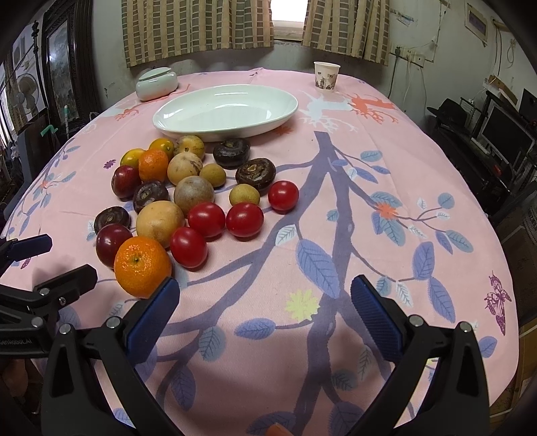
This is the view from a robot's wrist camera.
in camera coordinates (x right, y down, z forward), what is the position of the tomatoes? use cm.
(-1.7, 0.1, 16.4)
